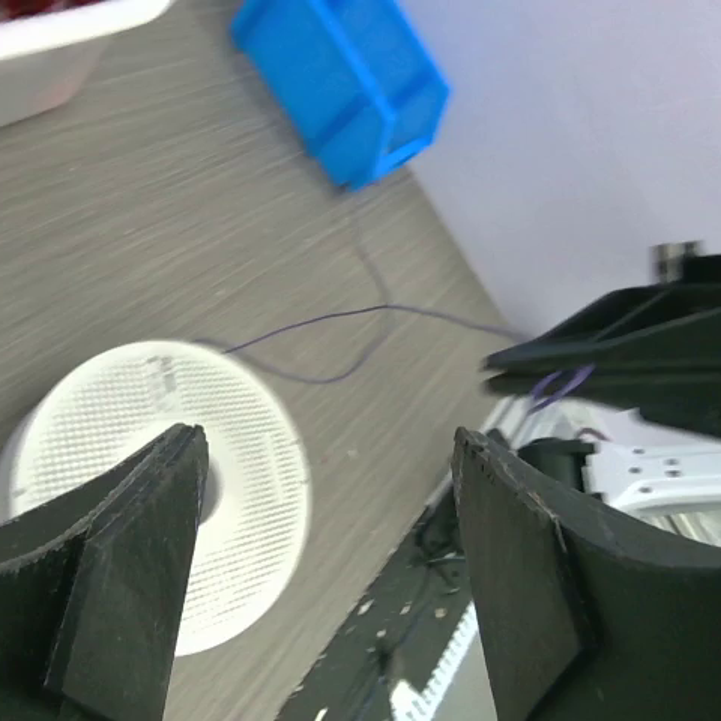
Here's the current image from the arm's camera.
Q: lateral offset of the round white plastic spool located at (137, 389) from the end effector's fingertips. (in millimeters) About 126 millimeters left, I think.
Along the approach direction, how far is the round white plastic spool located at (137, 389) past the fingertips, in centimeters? Around 14.9 centimeters to go.
